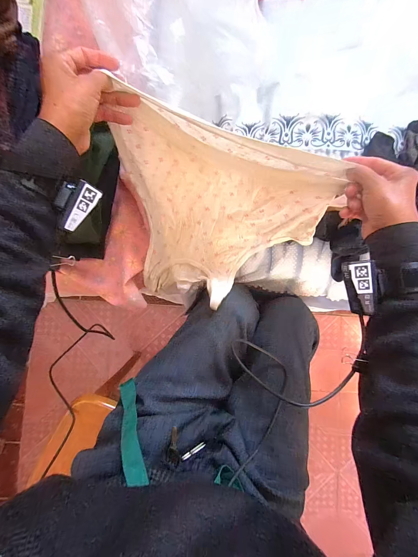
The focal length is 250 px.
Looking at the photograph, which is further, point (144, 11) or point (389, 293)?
point (144, 11)

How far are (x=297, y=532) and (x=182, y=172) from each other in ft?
1.706

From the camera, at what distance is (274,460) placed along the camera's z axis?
1.373 feet

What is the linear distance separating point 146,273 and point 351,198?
384 millimetres

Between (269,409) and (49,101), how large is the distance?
1.753 feet

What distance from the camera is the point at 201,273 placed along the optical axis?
0.515 m

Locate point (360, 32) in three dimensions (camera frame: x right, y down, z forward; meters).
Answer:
(0.319, -0.519, 0.534)

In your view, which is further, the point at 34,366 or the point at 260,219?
the point at 34,366

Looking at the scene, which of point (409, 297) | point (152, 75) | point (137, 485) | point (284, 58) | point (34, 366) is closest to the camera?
point (409, 297)

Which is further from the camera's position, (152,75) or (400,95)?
(400,95)

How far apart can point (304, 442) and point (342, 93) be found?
0.678m

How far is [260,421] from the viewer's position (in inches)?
17.54

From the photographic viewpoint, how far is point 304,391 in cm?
47.8

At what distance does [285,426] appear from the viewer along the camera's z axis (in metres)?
0.441

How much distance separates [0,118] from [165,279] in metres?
0.341

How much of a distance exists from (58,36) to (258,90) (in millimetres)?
399

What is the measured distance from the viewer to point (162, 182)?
17.84 inches

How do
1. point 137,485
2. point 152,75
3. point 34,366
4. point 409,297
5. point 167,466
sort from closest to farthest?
point 409,297 → point 137,485 → point 167,466 → point 152,75 → point 34,366

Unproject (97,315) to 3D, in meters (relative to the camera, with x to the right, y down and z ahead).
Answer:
(-0.429, 0.143, 0.972)

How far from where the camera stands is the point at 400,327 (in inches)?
11.54

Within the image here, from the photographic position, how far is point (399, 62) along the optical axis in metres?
0.530

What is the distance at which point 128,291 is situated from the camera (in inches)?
19.82

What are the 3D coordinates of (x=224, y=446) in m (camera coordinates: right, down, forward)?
(0.027, 0.285, 0.432)
